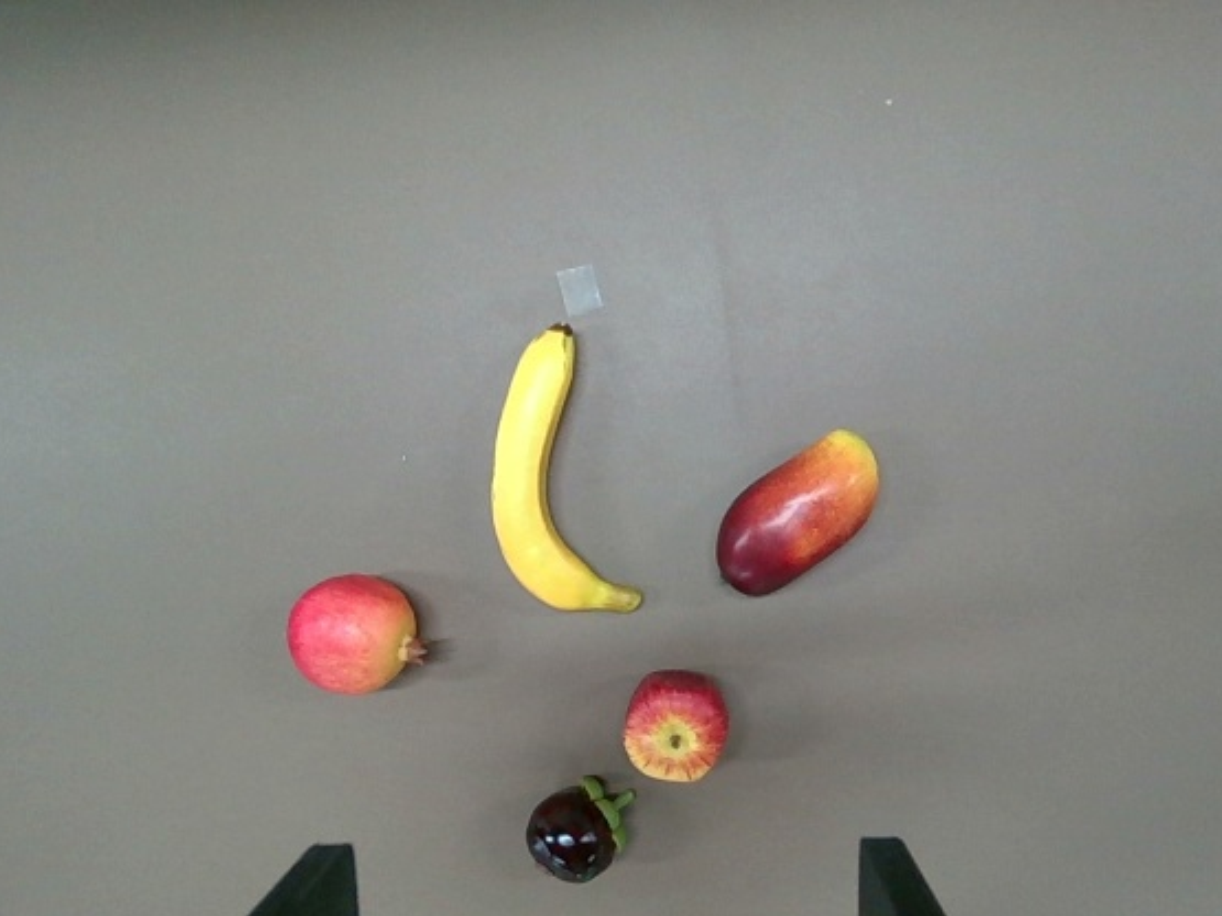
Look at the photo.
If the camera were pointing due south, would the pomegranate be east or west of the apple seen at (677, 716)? east
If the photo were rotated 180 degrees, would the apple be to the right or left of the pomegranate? left
